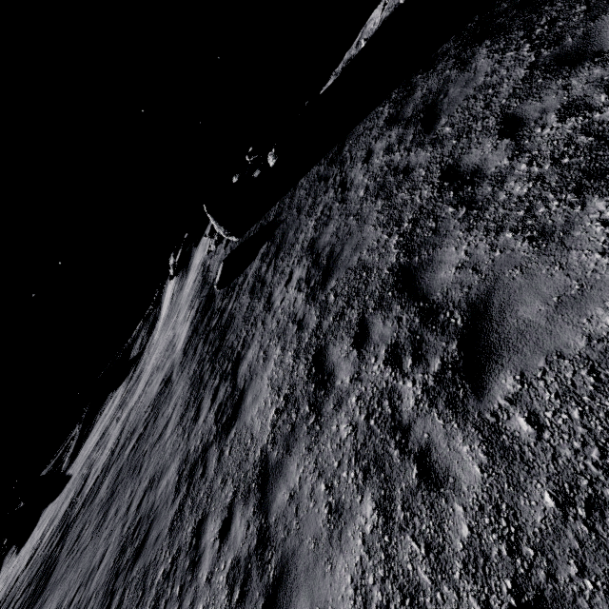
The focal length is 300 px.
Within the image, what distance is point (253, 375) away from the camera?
25.1ft

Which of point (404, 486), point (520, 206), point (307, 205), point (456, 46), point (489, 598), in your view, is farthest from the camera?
point (307, 205)

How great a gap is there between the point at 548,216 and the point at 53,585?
19662mm

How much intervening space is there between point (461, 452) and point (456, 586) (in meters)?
1.03

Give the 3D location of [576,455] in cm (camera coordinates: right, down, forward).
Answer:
(208, 116, 234)

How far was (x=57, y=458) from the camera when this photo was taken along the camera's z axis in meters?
54.0

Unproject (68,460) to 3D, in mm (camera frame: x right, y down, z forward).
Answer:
(-32098, 21204, 41500)

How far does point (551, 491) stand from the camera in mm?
2338

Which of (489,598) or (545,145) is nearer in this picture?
(489,598)

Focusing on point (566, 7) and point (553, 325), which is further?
point (566, 7)

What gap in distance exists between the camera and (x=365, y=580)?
3.06 m

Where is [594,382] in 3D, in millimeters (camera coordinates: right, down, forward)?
(2360, 632, 2480)

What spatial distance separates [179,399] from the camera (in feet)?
38.7

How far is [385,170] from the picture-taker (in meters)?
7.40

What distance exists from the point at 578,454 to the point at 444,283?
2478 millimetres

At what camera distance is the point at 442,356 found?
12.3 feet

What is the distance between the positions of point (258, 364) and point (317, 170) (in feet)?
24.7

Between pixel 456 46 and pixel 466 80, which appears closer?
pixel 466 80

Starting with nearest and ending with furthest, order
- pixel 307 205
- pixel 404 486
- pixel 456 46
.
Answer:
pixel 404 486 → pixel 456 46 → pixel 307 205

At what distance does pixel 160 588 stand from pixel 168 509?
1724 millimetres

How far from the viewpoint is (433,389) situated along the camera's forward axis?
11.8 feet

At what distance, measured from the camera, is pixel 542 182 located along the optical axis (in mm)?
3914

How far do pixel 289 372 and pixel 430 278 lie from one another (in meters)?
3.29
